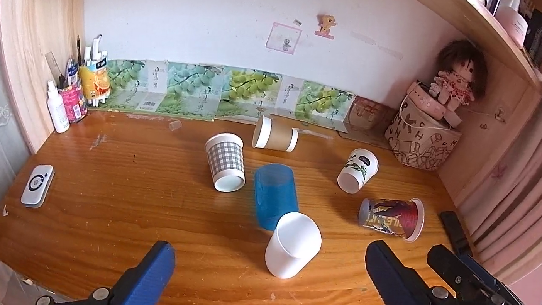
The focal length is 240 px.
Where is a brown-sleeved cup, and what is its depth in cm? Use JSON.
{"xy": [276, 134], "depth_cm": 48.0}
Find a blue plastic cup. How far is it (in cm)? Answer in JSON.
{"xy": [276, 200], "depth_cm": 36.1}
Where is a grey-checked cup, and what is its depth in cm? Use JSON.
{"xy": [226, 161], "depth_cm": 38.6}
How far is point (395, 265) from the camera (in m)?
0.08
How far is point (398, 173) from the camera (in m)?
0.58
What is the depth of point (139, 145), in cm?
44.1
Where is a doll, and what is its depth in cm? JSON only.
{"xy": [456, 85], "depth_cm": 46.2}
